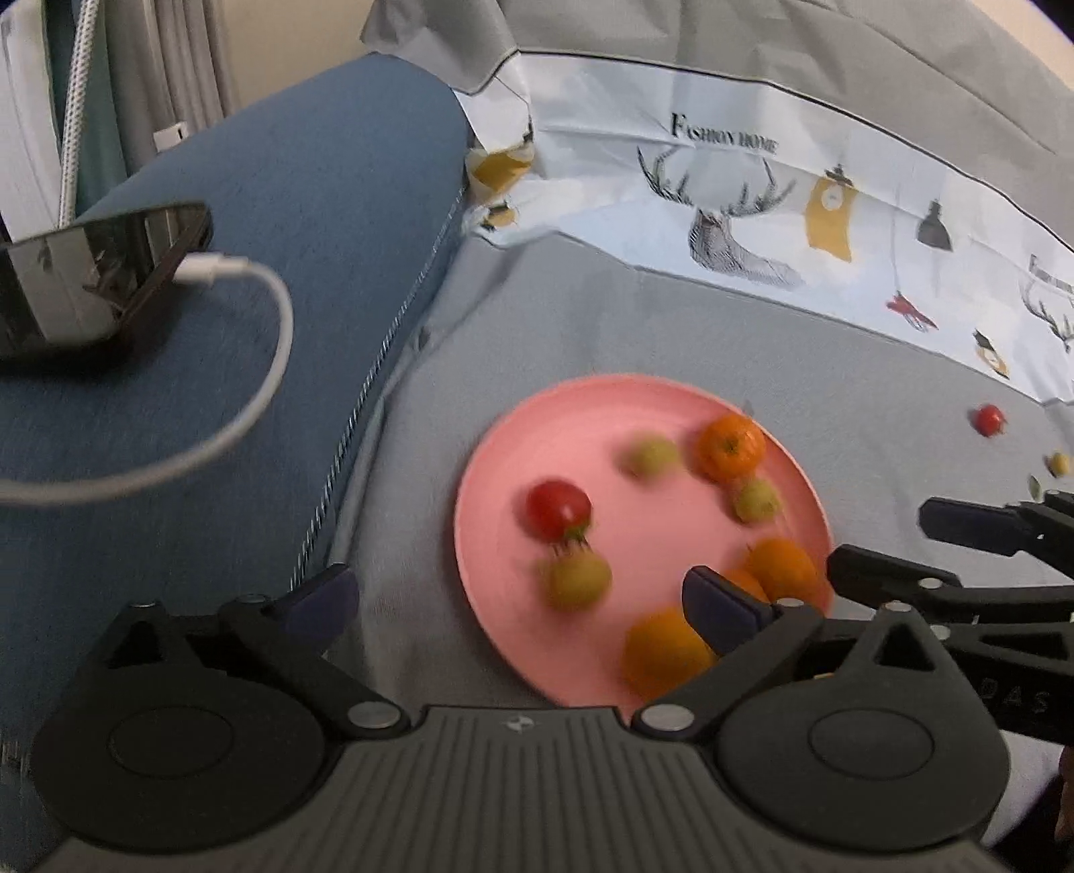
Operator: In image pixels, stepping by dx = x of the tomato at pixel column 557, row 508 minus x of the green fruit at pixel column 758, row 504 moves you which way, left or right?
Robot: left
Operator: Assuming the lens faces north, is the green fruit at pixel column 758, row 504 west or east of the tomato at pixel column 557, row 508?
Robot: east
